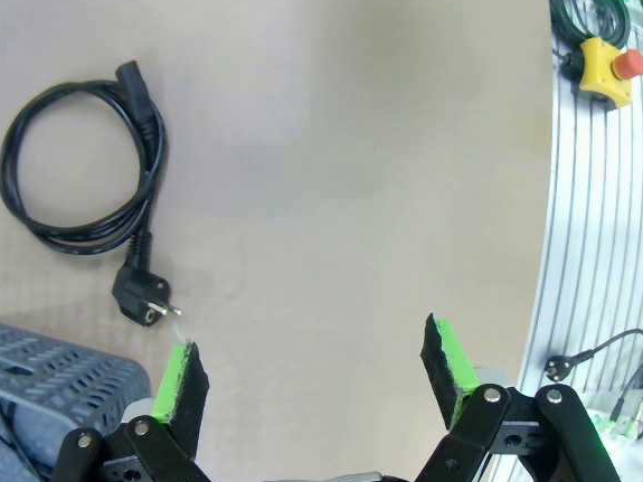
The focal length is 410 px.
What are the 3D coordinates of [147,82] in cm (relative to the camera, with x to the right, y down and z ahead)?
(-13.8, -12.6, 28.4)

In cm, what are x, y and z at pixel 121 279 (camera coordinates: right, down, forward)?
(-14.3, 2.7, 26.6)

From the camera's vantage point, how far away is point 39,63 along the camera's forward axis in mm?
276

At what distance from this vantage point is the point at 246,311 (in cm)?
29.6

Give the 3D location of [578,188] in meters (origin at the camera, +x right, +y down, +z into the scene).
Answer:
(0.342, -0.070, 0.462)

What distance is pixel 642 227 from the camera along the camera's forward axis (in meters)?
0.47

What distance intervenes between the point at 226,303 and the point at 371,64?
0.21 m

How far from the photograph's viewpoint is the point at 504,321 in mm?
309

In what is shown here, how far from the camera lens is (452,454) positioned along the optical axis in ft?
0.24

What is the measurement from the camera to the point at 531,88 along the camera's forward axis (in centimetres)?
30.4

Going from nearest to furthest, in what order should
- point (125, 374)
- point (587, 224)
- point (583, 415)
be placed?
point (583, 415)
point (125, 374)
point (587, 224)

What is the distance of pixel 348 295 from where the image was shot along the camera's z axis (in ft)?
0.98

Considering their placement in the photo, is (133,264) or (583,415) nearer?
(583,415)

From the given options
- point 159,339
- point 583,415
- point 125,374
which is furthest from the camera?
point 159,339

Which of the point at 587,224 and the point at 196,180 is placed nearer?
the point at 196,180

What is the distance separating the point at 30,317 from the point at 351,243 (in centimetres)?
28.3

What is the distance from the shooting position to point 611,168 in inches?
18.28

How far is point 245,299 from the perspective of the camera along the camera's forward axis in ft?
0.97

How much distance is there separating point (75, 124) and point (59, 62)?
6.6cm

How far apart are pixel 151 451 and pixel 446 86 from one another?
12.30 inches

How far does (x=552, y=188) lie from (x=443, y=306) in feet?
0.92

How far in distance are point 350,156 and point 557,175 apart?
32.9 centimetres

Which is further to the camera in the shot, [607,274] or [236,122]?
[607,274]
